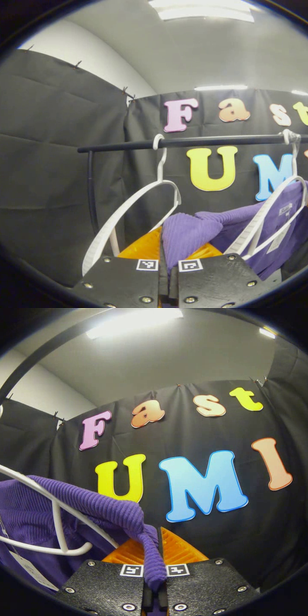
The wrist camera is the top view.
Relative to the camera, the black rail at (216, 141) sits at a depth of 203mm.
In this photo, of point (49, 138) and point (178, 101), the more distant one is point (178, 101).
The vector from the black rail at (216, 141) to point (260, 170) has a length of 676mm.
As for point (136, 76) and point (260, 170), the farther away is point (136, 76).
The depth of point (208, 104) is 986mm.
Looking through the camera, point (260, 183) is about 593mm away.
